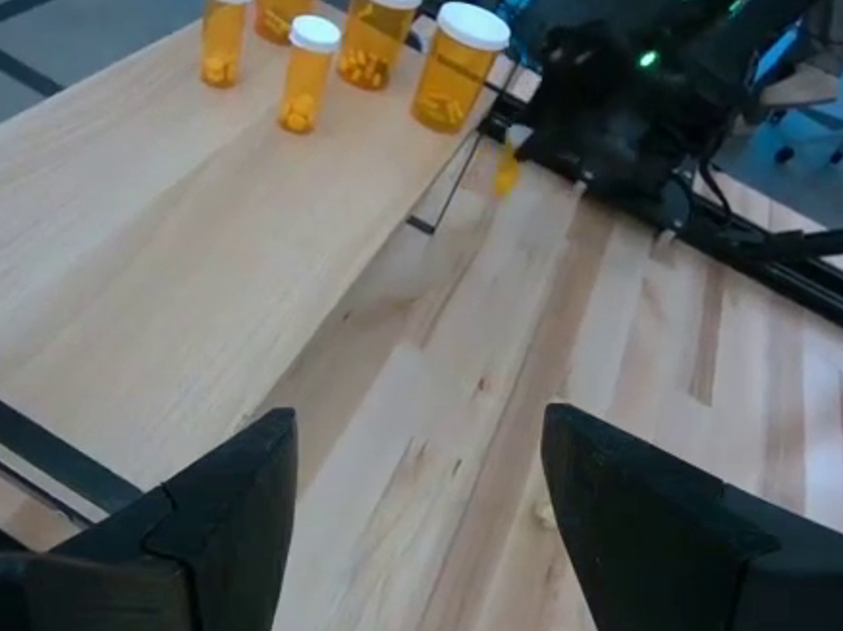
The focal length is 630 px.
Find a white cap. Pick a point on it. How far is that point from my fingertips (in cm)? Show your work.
Where the fingertips would meet: at (421, 435), depth ~ 11.0 cm
White cap: at (469, 22), depth ~ 37.6 cm
Ahead = object depth - fingertip depth = 37.6 - 11.0 = 26.6 cm
Right of the fingertips ~ 5.4 cm
Down from the fingertips ~ -20.3 cm
Straight-line distance = sqrt(ahead**2 + right**2 + down**2) = sqrt(26.6**2 + 5.4**2 + (-20.3)**2) = 33.9 cm
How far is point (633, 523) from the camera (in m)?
0.08
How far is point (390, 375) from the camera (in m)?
0.47
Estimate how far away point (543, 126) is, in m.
0.54
